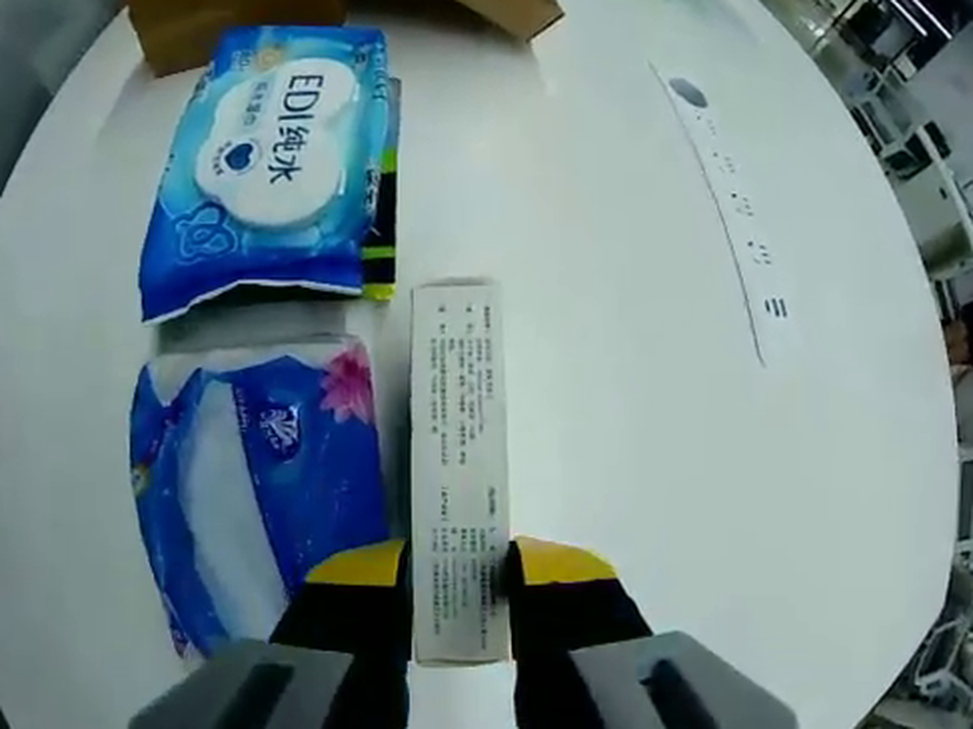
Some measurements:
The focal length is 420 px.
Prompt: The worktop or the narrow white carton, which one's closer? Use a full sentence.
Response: Of the narrow white carton and the worktop, the shallower in depth is the narrow white carton.

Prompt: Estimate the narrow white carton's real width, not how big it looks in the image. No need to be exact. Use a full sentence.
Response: Side to side, the width of the narrow white carton is about 3 centimetres.

